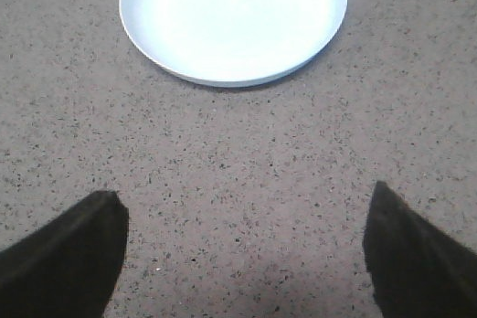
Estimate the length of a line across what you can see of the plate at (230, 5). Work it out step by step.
Actual size: about 18.3 cm
Opposite edges: (120, 5), (346, 5)
Apparent size = 346 - 120 = 226 px
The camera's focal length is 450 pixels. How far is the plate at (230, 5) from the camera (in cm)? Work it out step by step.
Distance from the camera = focal length * actual size / apparent size = 450 * 18.3 / 226 = 36.4 cm
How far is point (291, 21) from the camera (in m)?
0.376
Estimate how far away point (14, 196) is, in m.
0.299
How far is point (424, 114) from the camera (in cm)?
32.2
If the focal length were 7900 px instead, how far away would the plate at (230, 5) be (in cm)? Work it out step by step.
Distance from the camera = focal length * actual size / apparent size = 7900 * 18.3 / 226 = 639.7 cm
